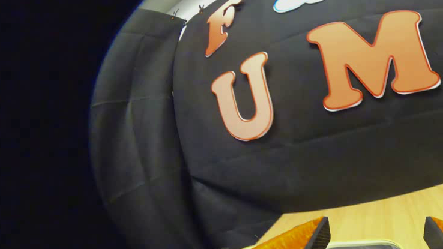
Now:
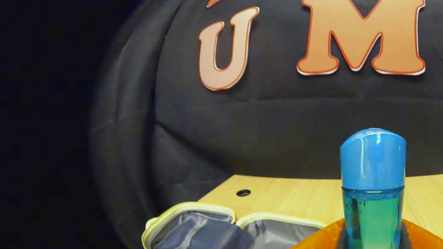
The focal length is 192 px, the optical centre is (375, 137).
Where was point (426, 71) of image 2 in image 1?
[442, 82]
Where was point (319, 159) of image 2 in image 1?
[363, 184]
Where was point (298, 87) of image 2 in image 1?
[329, 123]
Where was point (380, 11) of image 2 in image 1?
[384, 34]
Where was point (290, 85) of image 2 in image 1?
[321, 123]
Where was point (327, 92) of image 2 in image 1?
[358, 123]
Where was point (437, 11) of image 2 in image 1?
[433, 21]
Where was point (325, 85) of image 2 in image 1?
[354, 116]
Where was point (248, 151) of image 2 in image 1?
[294, 189]
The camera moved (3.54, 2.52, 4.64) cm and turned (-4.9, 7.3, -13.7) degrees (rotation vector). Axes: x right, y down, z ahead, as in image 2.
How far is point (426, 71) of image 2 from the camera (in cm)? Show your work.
Same point in image 1: (442, 82)
Lens distortion: too large to triangulate
Depth ≈ 56.2 cm
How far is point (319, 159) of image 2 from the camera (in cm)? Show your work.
Same point in image 1: (363, 184)
Lens distortion: too large to triangulate
Depth ≈ 65.8 cm
